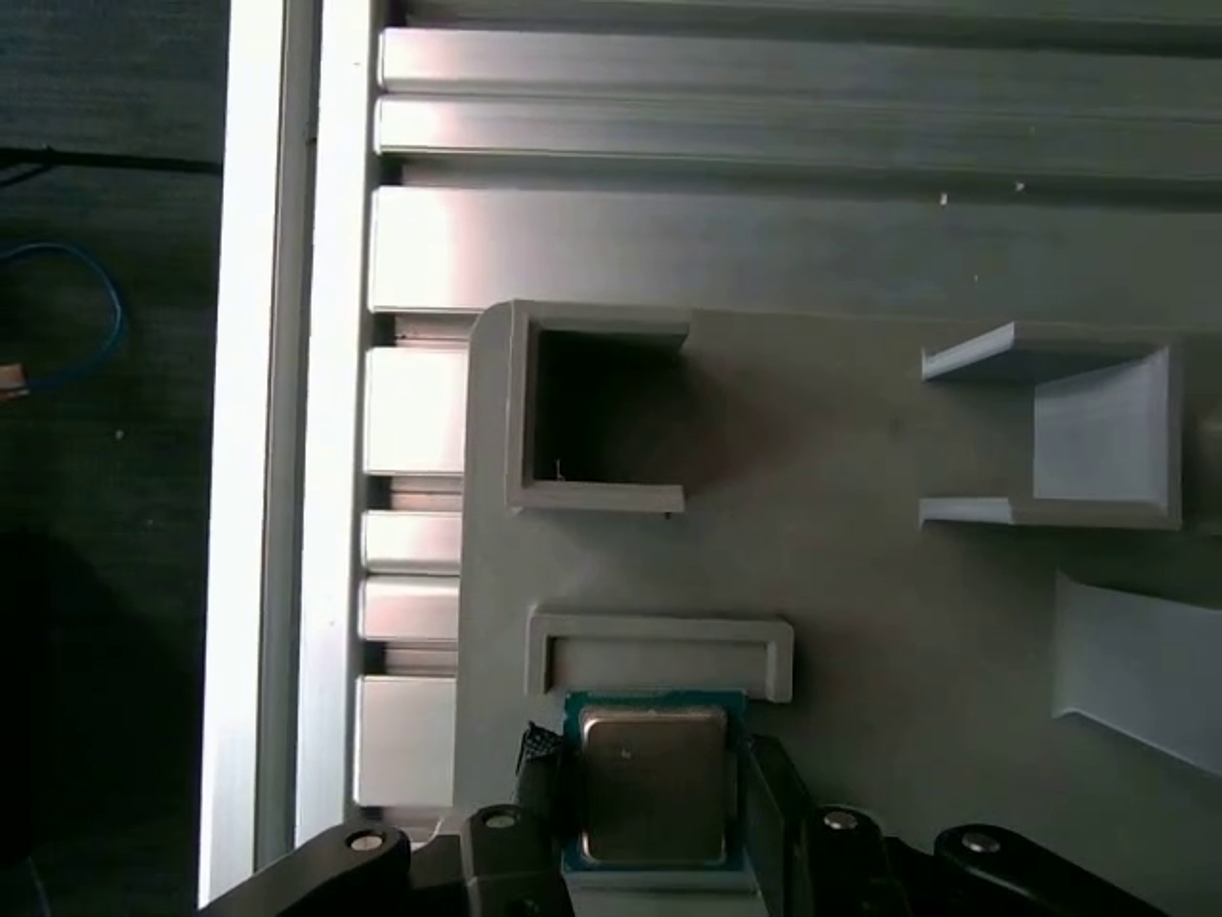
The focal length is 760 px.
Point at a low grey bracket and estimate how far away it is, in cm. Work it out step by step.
Pixel: (661, 658)
Opposite edges: (526, 652), (791, 656)
Size in the image = sqrt((791 - 526)^2 + (656 - 652)^2) = 265 px
Physical size ≈ 5.8 cm
Distance = focal length * physical size / size in the image = 760 * 5.8 / 265 = 16.6 cm
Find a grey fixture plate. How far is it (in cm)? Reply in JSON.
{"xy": [898, 629], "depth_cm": 17.7}
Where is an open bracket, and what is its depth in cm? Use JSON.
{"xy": [1072, 440], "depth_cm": 16.5}
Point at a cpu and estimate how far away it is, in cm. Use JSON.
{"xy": [653, 782], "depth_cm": 14.9}
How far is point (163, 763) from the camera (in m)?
1.007
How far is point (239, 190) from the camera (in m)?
0.184
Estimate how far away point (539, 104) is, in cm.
18.6
